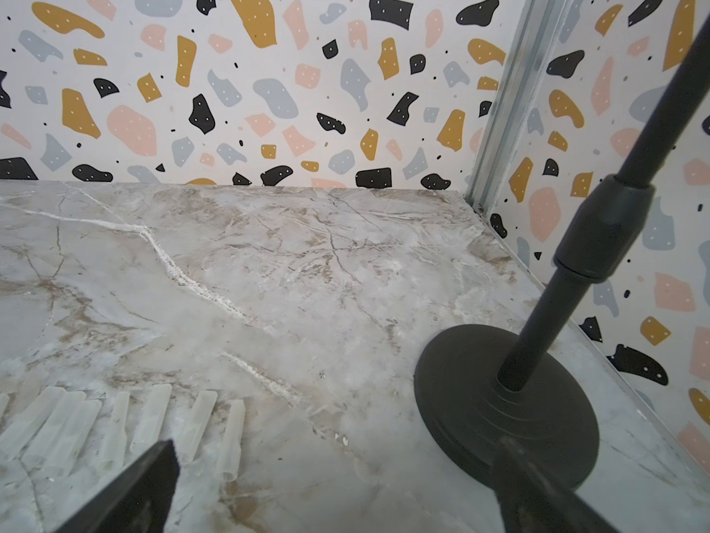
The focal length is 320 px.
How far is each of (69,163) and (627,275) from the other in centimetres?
67.0

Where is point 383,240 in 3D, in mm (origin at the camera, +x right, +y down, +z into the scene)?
(32, -28, 377)

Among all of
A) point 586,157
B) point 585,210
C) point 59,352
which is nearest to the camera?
point 585,210

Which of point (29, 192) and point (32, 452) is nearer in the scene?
point (32, 452)

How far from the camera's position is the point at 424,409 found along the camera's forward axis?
0.214 m

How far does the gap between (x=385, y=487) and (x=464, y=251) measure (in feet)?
0.851

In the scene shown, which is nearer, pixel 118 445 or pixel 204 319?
pixel 118 445

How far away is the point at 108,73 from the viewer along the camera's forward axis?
375mm

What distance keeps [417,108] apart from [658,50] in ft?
0.784

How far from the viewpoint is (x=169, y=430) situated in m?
0.187

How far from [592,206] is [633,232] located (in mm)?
18

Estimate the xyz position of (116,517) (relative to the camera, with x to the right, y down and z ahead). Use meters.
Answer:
(-0.052, 0.051, 0.066)

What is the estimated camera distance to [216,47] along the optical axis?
1.249 feet

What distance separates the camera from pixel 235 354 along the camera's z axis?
23.5cm

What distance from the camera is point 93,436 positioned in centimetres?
17.9

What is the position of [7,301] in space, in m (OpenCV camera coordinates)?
(-0.283, 0.026, 0.246)

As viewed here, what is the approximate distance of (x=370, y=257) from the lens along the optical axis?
13.76 inches

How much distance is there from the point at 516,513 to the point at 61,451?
0.735 feet

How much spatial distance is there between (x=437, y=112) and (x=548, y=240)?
217mm

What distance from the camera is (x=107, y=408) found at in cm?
19.2

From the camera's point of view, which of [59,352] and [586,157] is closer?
[59,352]

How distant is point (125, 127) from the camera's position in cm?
40.8

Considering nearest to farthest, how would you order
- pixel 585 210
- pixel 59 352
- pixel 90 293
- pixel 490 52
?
pixel 585 210, pixel 59 352, pixel 90 293, pixel 490 52
